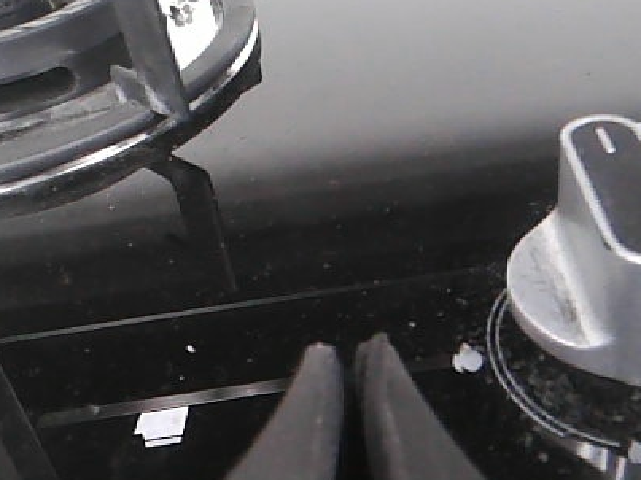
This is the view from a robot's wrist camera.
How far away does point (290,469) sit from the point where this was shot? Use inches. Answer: 3.1
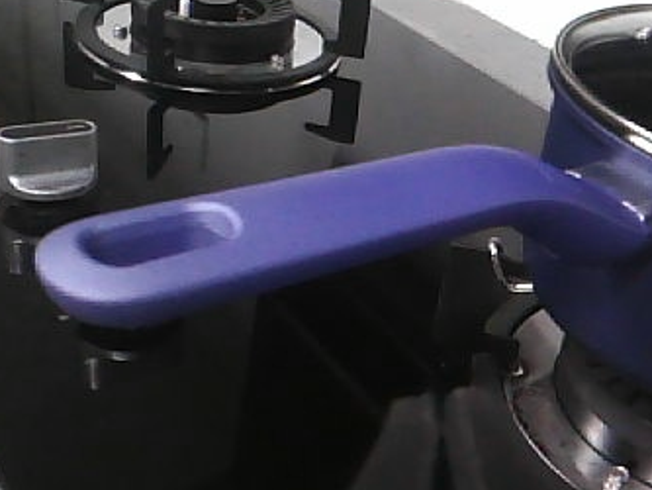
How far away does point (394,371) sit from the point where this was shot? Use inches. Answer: 15.9
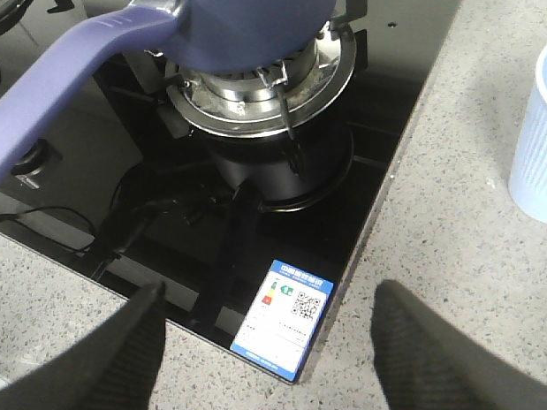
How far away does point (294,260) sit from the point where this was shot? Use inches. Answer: 12.0
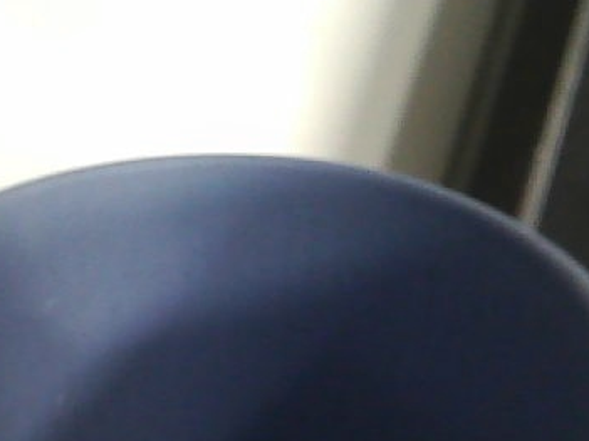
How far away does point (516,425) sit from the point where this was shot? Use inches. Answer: 4.0
